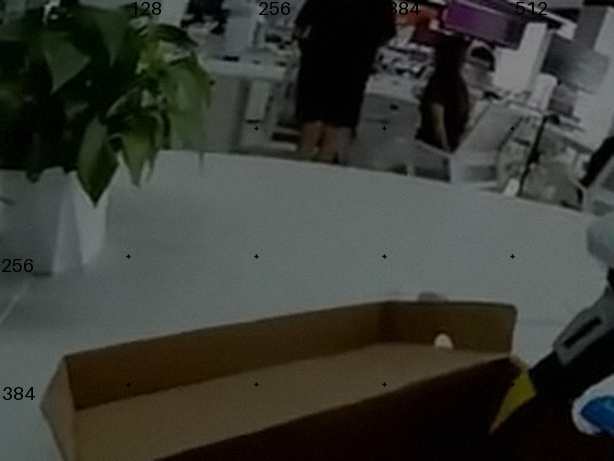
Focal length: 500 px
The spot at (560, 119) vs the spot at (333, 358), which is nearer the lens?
Between the spot at (560, 119) and the spot at (333, 358), the one more in the foreground is the spot at (333, 358).
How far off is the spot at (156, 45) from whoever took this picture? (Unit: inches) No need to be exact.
Seen from the camera, the spot at (156, 45) lies at a depth of 22 in.
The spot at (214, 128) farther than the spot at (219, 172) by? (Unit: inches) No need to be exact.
The depth of the spot at (214, 128) minus the depth of the spot at (219, 172) comes out to 90 in.
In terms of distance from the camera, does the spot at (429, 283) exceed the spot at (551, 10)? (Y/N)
N
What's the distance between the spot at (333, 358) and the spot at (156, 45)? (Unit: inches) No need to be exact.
The direct distance between the spot at (333, 358) and the spot at (156, 45) works out to 17 in.
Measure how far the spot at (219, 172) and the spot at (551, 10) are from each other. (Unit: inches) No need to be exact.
Taking depth into account, the spot at (219, 172) and the spot at (551, 10) are 278 in apart.
